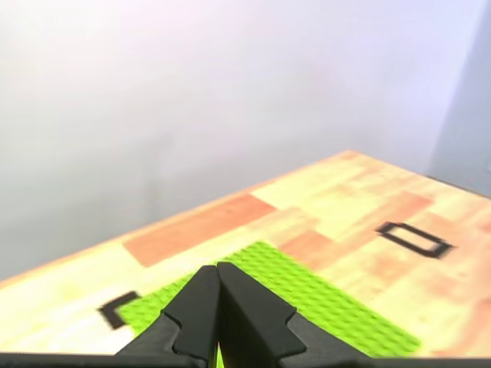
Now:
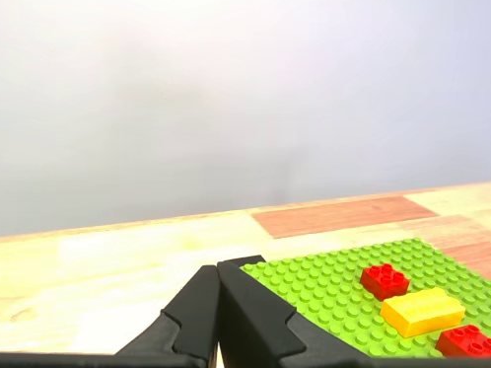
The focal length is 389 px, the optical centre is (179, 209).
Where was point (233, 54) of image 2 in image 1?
[82, 60]
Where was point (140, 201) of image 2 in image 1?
[14, 220]
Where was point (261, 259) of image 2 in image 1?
[136, 296]
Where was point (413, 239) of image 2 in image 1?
[258, 241]
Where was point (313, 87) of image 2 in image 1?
[165, 81]
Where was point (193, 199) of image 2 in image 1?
[69, 206]
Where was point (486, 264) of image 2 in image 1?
[310, 255]
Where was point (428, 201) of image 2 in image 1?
[269, 195]
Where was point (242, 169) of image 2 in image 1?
[112, 168]
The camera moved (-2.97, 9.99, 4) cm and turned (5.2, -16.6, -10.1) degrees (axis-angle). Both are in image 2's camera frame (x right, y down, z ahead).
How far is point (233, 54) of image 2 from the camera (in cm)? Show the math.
Match in image 1: (82, 60)
Lens distortion: small
Without the rotation = (82, 60) rotated by (-5.2, 16.6, 10.1) degrees = (220, 98)
Shift in y = 98 - 54 = 44 px
Pixels from centre = 98 - 209 = -111 px
Depth = (focal length * move down - pixels from centre * move ahead) / shift = (389 * 9.99 - (-111) * 4) / 44 = (3886.11 - (-444)) / 44 = 4330.11 / 44 = 98.4 cm
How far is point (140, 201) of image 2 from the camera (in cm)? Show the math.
Match in image 1: (14, 220)
Lens distortion: small
Without the rotation = (14, 220) rotated by (-5.2, 16.6, 10.1) degrees = (132, 236)
Shift in y = 236 - 201 = 35 px
Pixels from centre = 236 - 209 = 27 px
Depth = (focal length * move down - pixels from centre * move ahead) / shift = (389 * 9.99 - 27 * 4) / 35 = (3886.11 - 108) / 35 = 3778.11 / 35 = 107.9 cm
